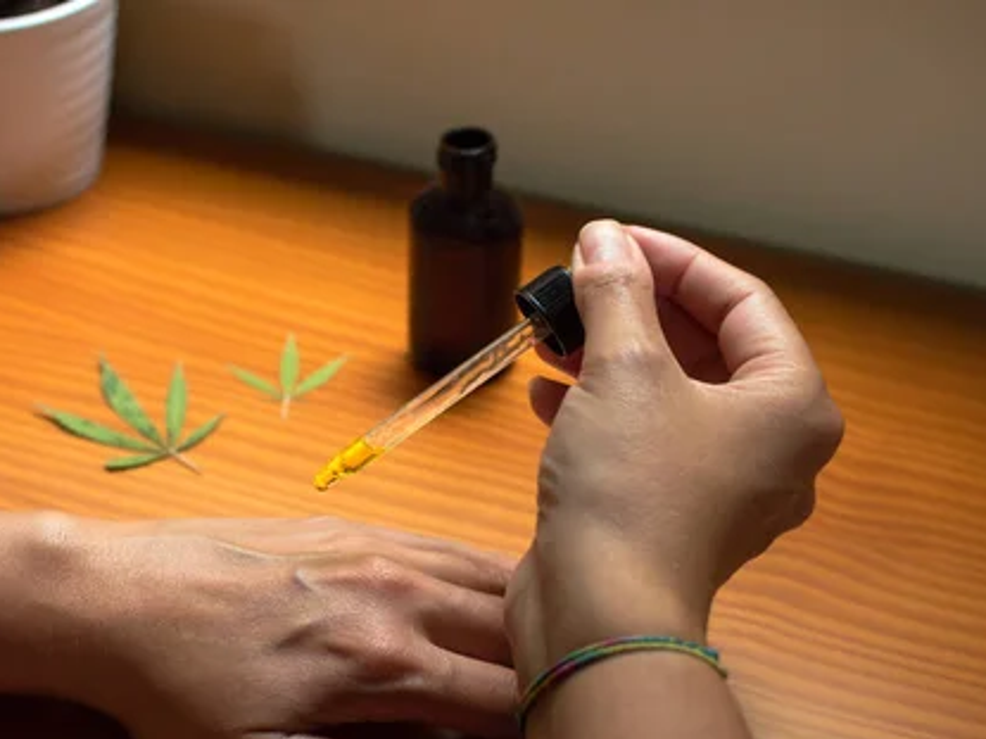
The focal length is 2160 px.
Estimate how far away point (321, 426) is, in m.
0.672
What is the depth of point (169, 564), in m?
0.579
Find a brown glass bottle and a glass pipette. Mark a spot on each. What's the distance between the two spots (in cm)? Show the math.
Brown glass bottle: pixel (462, 255), depth ≈ 67.3 cm
Glass pipette: pixel (471, 374), depth ≈ 65.9 cm
Gap in the image plane ≈ 3.8 cm
Depth gap = 67.3 - 65.9 = 1.4 cm
Straight-line distance = √(gap in the image plane² + depth gap²) = √(3.8² + 1.4²) = 4.0 cm
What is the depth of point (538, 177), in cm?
78.4
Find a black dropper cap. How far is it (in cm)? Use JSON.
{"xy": [554, 310], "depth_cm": 57.2}
